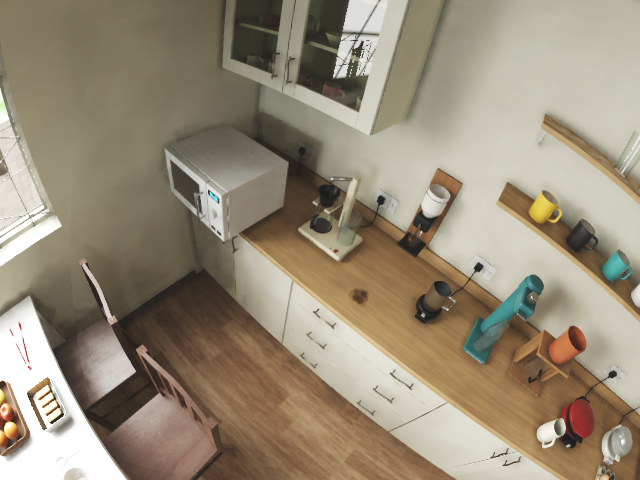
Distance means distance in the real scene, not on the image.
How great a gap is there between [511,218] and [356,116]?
75.7 centimetres

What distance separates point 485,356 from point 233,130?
164.7cm

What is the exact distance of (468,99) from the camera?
1041 millimetres

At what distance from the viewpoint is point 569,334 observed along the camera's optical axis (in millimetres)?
1004

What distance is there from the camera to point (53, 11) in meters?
0.62

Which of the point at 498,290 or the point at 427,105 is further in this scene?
the point at 498,290

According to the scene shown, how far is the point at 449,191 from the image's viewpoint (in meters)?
1.29

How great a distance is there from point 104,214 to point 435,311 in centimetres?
166.4

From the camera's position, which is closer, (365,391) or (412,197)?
(412,197)

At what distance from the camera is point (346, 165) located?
161.9cm

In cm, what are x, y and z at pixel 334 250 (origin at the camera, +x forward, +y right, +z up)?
(145.4, 6.6, -4.8)

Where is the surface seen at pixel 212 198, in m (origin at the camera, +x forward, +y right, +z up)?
(1.270, -0.449, 0.173)

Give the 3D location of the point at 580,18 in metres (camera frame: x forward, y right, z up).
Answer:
(0.599, 0.843, 0.717)

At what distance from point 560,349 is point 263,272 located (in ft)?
4.68

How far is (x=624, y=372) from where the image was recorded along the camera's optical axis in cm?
97.6

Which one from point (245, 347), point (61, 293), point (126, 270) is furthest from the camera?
point (245, 347)

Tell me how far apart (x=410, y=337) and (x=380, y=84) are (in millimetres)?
981

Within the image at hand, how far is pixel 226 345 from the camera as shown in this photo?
1.98 m

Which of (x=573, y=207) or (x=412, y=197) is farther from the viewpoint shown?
(x=412, y=197)

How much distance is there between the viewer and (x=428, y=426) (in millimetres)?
1333

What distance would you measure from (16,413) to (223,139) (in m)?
1.64

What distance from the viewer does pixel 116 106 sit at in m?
1.10

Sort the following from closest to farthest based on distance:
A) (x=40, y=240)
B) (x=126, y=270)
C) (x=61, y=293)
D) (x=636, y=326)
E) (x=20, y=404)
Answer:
1. (x=20, y=404)
2. (x=636, y=326)
3. (x=40, y=240)
4. (x=61, y=293)
5. (x=126, y=270)
